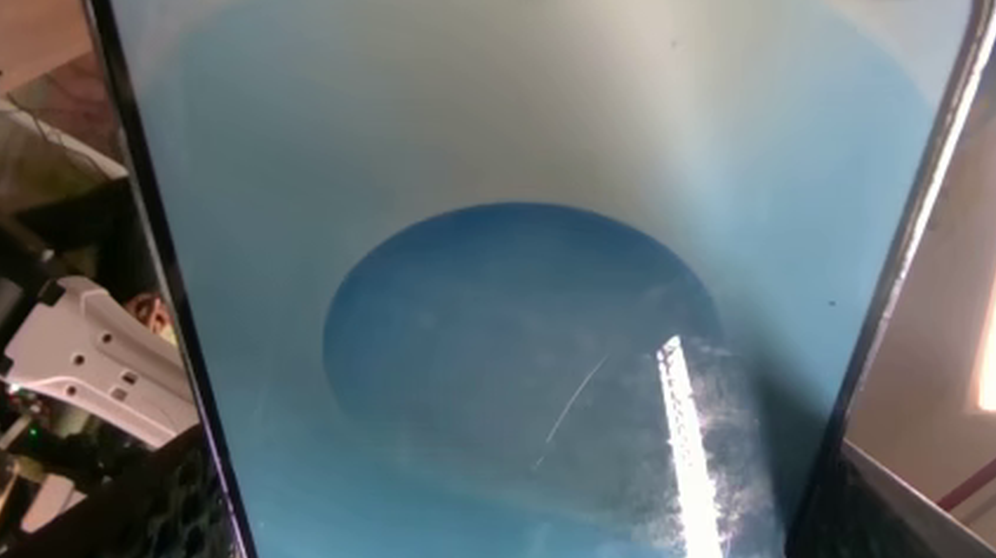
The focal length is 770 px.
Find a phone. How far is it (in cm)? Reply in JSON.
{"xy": [542, 125], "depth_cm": 6.8}
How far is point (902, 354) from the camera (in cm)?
278.9
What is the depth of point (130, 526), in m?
0.068
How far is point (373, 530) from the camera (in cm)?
9.6
